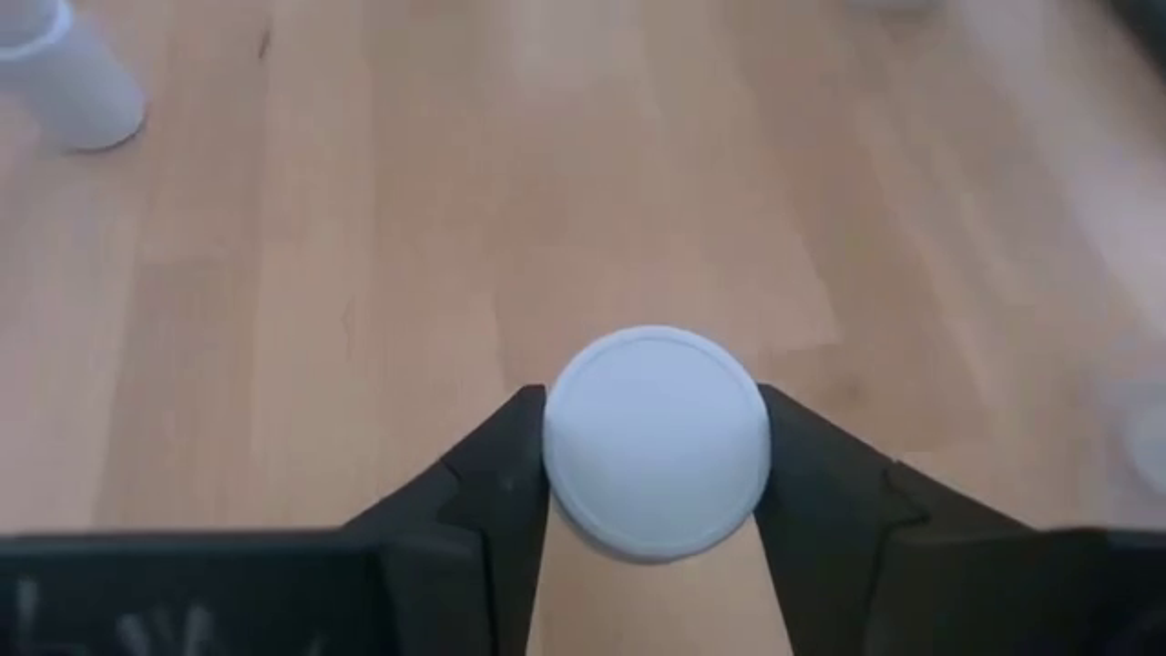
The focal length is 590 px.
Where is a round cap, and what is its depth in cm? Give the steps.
Location: (658, 420)
Edges: (656, 327), (656, 560)
Apparent span = 560 − 327 = 233 px
True span ≈ 3.4 cm
Depth = focal length × true span ÷ apparent span = 590 × 3.4 ÷ 233 = 8.6 cm
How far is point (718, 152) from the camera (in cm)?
28.0
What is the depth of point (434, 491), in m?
0.07
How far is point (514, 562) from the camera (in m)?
0.08
